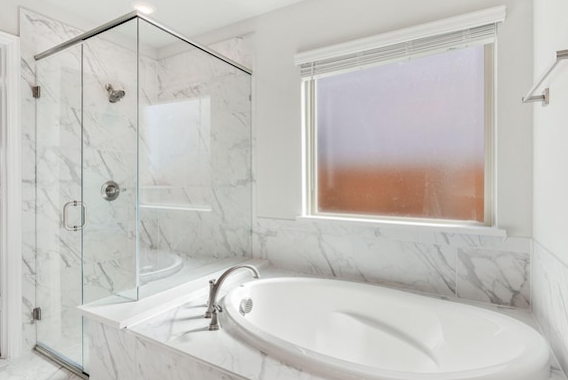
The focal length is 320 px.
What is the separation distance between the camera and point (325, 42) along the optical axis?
2.23 metres

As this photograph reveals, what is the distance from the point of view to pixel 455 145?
1.93 meters

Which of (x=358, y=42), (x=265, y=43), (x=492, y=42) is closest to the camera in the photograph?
(x=492, y=42)

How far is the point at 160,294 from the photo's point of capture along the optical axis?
69.9 inches

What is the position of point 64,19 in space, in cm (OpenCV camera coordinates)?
(-164, -127, 230)

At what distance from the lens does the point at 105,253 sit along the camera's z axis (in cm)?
200

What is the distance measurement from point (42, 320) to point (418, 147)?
280 centimetres

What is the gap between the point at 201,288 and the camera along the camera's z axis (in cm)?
191

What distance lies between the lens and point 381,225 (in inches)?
80.2

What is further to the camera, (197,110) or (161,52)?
(197,110)

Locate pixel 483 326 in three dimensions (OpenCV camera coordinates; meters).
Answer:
(0.93, 0.63, 1.51)

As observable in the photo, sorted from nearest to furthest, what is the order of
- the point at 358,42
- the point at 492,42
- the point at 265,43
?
the point at 492,42 → the point at 358,42 → the point at 265,43

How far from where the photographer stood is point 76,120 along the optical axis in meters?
2.12

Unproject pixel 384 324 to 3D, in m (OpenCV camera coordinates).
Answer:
(0.56, 0.76, 1.82)

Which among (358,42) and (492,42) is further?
(358,42)

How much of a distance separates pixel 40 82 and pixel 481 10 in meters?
2.81

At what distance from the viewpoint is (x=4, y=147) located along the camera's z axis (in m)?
2.01

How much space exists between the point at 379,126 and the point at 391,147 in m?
0.17

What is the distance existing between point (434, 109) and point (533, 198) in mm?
717

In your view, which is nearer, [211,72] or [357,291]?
[357,291]

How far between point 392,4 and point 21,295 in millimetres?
3090

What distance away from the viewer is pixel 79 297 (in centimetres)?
211

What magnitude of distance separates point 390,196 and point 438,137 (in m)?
0.46
